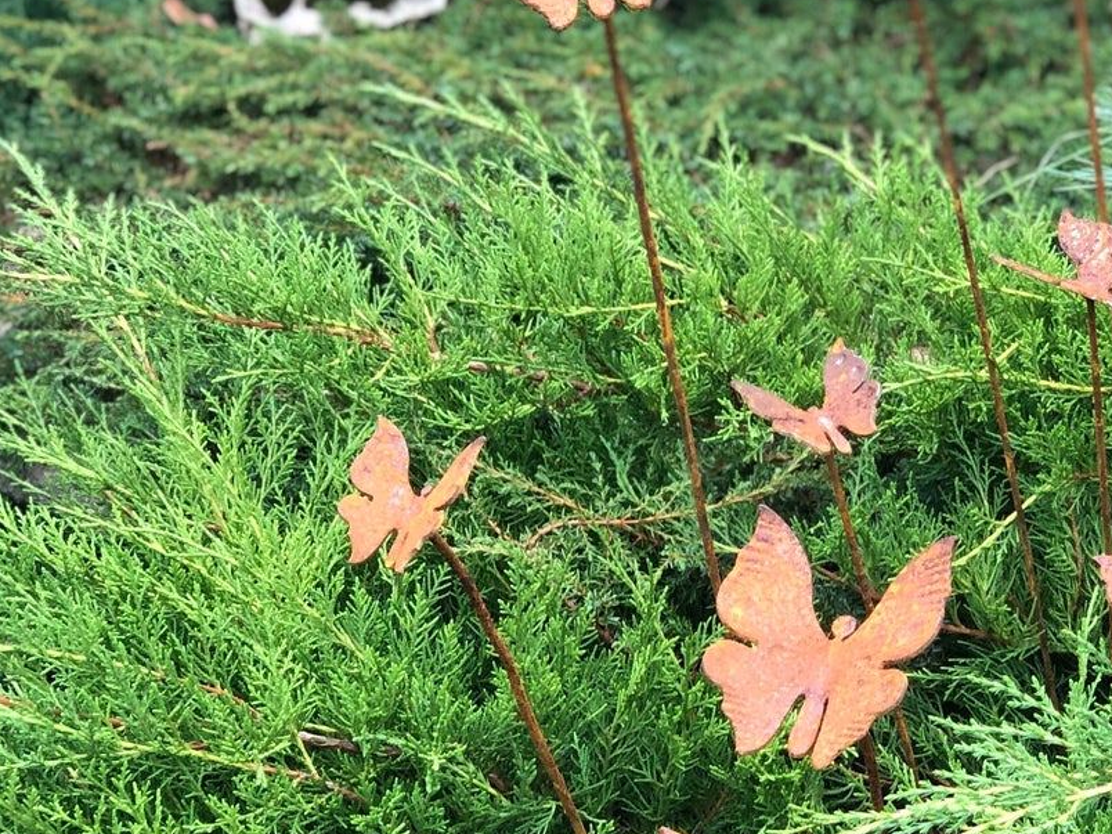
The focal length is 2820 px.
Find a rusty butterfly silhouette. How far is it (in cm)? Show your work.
Location: (813, 654)
Edges: (718, 685), (948, 591)
Apparent span = √((948 - 718)² + (685 - 591)²) = 248 px
Actual span ≈ 11.2 cm
Depth = focal length · actual span / apparent span = 2820 · 11.2 / 248 = 127.4 cm
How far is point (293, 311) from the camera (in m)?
1.646
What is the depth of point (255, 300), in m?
1.644
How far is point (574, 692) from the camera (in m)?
1.491
